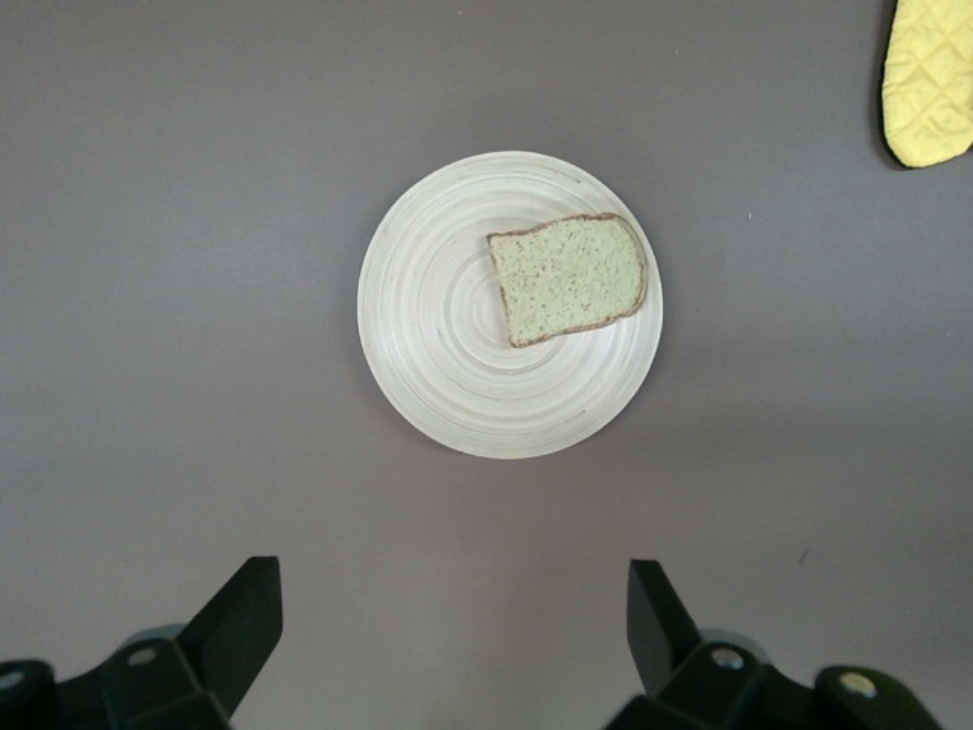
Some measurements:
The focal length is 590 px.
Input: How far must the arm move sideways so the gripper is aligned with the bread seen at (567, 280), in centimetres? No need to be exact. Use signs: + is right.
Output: +8
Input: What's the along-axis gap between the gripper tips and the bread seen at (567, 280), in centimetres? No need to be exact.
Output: 42
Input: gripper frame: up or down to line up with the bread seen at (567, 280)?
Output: up
